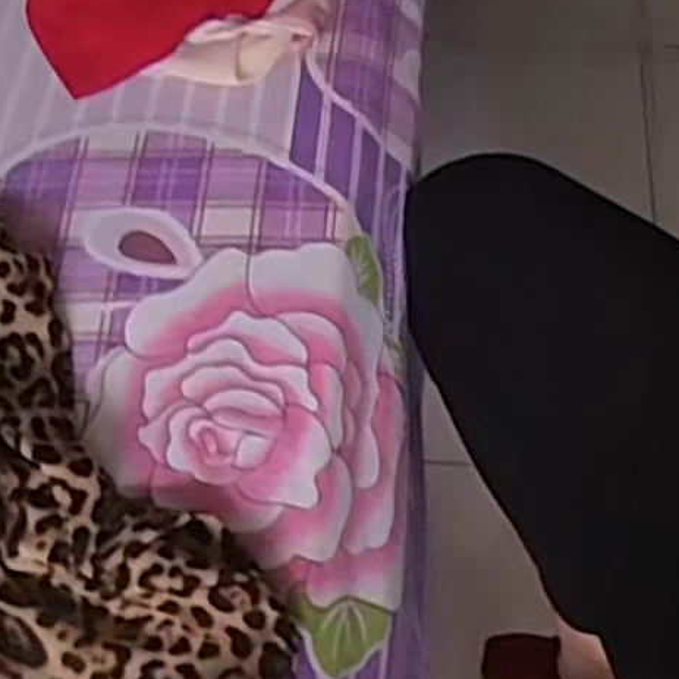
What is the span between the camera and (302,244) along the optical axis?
54.5 cm

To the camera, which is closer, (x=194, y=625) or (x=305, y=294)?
(x=194, y=625)

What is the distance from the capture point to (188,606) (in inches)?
17.50

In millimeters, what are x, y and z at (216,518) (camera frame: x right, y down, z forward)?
(-57, 83, 466)

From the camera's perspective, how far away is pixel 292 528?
475 millimetres

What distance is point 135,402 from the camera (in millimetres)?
509

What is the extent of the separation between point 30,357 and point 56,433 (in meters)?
0.048

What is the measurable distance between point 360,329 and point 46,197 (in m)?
0.192

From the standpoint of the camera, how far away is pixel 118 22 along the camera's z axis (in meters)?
0.575

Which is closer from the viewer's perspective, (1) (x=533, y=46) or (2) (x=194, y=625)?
(2) (x=194, y=625)

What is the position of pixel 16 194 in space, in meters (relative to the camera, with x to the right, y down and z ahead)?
(-0.182, -0.082, 0.565)

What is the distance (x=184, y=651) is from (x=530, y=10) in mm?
1184

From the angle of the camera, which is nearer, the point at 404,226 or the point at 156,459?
the point at 156,459

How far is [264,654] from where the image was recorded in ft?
1.404

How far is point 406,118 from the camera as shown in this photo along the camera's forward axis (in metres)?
0.617

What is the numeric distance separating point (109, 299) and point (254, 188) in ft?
0.334

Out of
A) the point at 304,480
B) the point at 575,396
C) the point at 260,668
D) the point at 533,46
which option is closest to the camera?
the point at 260,668

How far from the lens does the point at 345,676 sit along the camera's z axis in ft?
1.521

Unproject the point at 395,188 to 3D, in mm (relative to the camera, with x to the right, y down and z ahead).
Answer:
(34, -91, 595)

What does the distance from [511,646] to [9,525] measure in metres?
0.498

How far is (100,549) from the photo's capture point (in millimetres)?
455

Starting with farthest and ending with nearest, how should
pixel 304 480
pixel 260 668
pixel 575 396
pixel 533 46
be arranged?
pixel 533 46 → pixel 575 396 → pixel 304 480 → pixel 260 668

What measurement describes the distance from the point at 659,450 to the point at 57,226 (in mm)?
353
